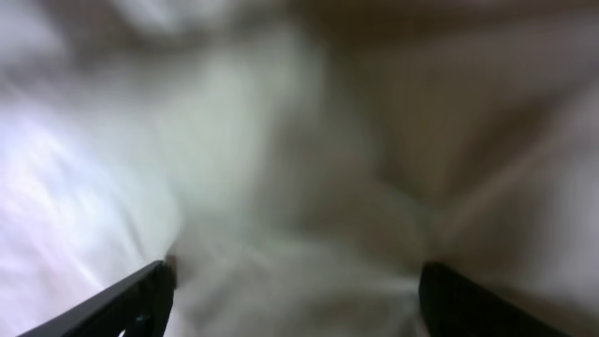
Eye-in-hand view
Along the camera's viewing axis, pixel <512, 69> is 8.1 cm out.
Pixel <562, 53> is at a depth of 7.8 cm.
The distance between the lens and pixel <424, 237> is 9.6 cm.
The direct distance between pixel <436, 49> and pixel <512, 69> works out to 2.1 cm.
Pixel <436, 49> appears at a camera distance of 8.4 cm.
